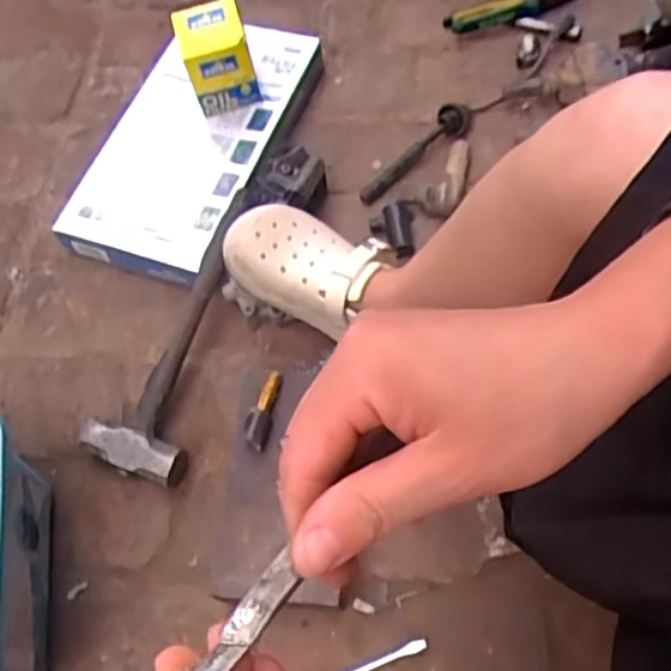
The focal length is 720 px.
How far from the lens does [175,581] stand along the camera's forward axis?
706 mm

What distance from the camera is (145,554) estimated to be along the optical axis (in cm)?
71.2

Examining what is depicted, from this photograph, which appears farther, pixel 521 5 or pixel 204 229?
pixel 521 5

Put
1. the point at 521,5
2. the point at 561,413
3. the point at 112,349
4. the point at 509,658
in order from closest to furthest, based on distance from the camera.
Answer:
the point at 561,413, the point at 509,658, the point at 112,349, the point at 521,5

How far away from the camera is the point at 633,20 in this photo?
98.8 centimetres

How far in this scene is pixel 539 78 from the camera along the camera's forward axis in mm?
897

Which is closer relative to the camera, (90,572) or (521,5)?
(90,572)

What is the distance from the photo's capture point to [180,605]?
705 mm

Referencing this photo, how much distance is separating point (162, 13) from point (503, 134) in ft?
1.648

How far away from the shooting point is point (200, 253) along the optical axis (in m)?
0.804

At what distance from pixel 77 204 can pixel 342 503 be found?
715 mm

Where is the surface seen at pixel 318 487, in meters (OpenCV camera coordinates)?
(-0.006, 0.049, 0.235)

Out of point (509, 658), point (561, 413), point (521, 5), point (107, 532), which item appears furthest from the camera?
point (521, 5)

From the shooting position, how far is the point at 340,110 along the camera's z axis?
945 millimetres

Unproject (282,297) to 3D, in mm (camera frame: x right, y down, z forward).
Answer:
(-54, -38, 731)

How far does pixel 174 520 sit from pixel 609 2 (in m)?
0.889

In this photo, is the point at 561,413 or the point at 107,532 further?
the point at 107,532

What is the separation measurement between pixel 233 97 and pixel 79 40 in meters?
0.283

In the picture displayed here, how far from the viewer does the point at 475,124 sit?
908 millimetres

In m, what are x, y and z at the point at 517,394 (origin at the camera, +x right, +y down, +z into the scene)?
(0.055, 0.018, 0.217)

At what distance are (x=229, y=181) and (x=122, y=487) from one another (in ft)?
1.195

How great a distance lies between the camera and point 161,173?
33.80 inches

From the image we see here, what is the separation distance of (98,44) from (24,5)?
12.6cm
